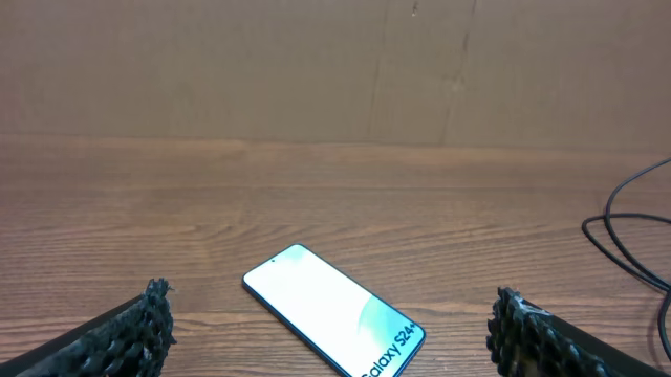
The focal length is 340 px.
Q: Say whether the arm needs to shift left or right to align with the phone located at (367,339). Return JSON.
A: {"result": "right"}
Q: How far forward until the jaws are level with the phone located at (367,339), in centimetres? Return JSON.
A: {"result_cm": 11.9}
